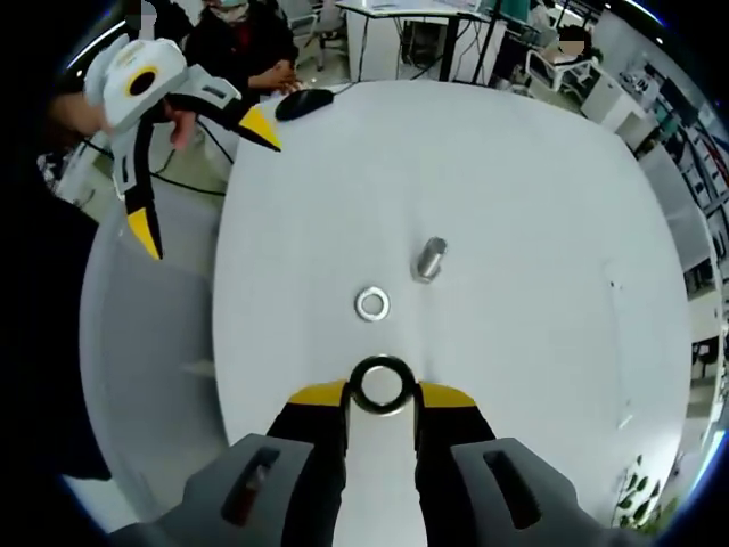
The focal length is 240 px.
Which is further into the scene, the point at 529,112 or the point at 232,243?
the point at 529,112
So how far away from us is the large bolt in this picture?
21.2cm
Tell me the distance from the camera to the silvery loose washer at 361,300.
25.0cm
